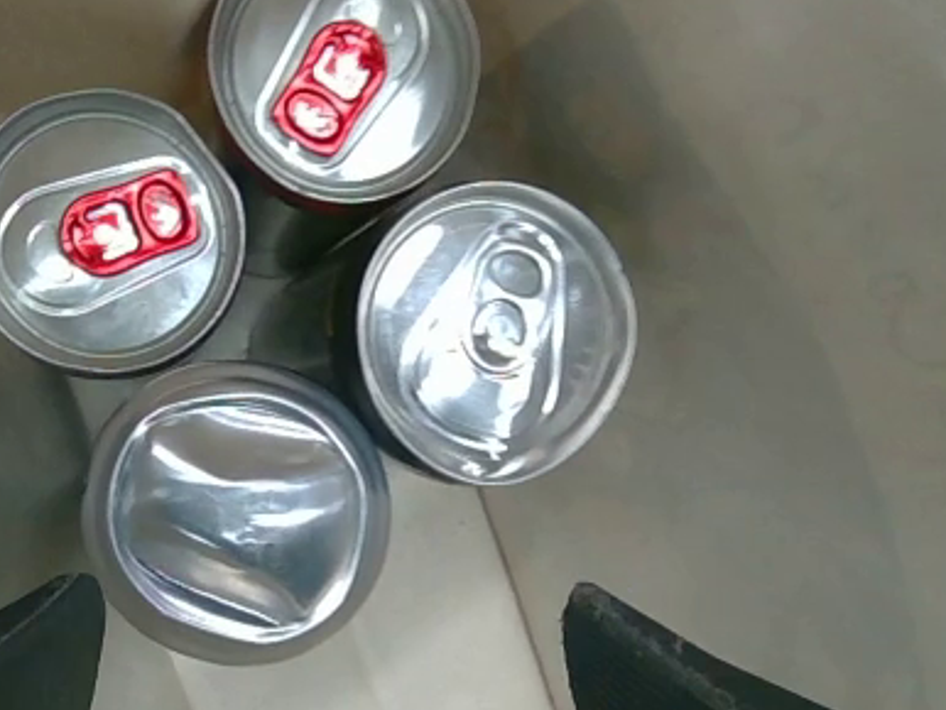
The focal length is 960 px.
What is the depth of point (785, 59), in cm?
14.1
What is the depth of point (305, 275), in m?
0.30
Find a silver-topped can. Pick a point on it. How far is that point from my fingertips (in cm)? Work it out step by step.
Where the fingertips would meet: pixel (324, 600), depth ≈ 14.9 cm
Silver-topped can: pixel (99, 219), depth ≈ 17.4 cm
Forward = object depth - fingertip depth = 17.4 - 14.9 = 2.5 cm
Right of the fingertips ≈ -4.1 cm
Down from the fingertips ≈ -6.6 cm
Total distance = √(forward² + right² + down²) = √(2.5² + (-4.1)² + (-6.6)²) = 8.2 cm
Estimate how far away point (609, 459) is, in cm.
26.3
